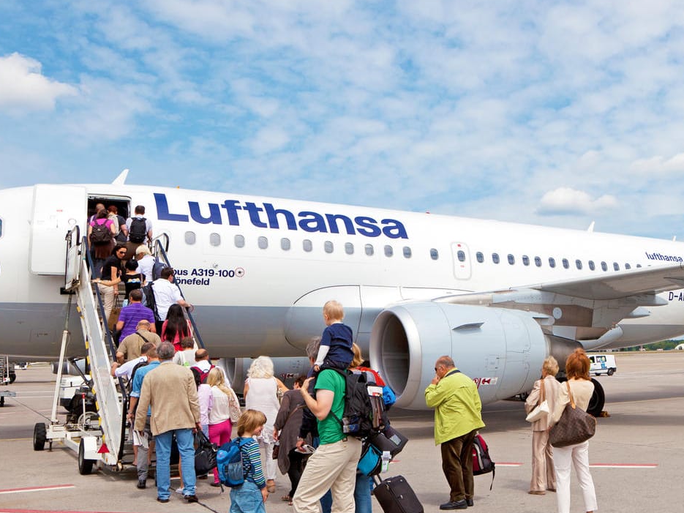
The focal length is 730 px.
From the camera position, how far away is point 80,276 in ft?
32.6

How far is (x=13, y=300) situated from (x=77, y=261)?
42.8 inches

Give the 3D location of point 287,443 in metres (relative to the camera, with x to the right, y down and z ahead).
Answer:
(-0.38, 1.31, 5.11)

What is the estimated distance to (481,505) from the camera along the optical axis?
6.26 metres

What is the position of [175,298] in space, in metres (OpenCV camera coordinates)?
(-2.12, 0.54, 9.41)

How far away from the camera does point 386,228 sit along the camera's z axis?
13168 millimetres

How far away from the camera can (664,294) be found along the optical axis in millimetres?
16148

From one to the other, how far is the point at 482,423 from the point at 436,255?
7375mm

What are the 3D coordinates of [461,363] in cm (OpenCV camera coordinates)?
(162, 145, 984)

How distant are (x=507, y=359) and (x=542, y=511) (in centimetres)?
433

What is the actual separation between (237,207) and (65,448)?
442 cm

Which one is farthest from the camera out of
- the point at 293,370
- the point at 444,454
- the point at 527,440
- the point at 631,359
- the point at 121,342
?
the point at 631,359

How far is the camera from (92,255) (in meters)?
10.3

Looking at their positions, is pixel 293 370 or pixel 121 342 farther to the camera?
pixel 293 370

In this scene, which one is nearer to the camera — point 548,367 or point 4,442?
point 548,367

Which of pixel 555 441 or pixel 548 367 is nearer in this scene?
pixel 555 441

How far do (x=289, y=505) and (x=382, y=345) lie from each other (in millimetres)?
4546

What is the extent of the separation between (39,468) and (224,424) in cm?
325

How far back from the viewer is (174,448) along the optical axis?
791 cm

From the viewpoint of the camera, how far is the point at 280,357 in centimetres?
1333

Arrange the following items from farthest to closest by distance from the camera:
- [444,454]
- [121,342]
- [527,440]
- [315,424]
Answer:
[527,440], [121,342], [444,454], [315,424]

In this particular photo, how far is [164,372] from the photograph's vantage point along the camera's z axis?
22.0ft

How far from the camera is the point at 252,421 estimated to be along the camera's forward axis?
15.8 feet
